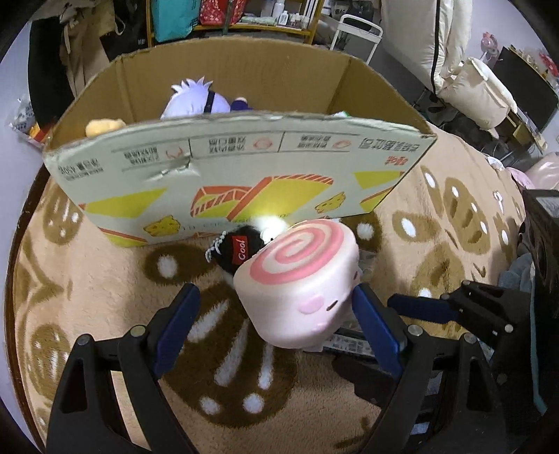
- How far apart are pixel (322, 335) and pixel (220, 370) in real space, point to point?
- Pixel (220, 370) lies at a distance from pixel (322, 335) of about 8.3 cm.
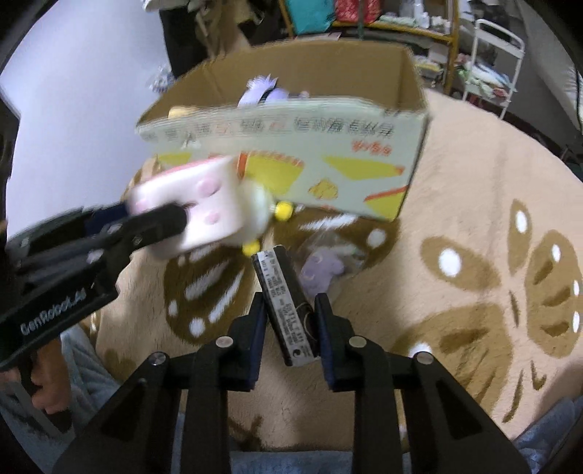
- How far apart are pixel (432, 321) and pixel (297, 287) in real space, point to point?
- Pixel (297, 287) lies at a distance from pixel (432, 321) of about 12.6 cm.
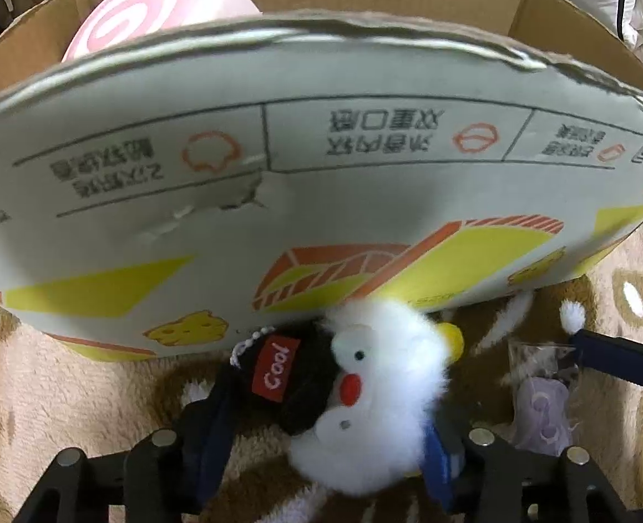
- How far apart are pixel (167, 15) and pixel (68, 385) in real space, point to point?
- Pixel (68, 385) lies at a distance from pixel (167, 15) of about 14.7 cm.
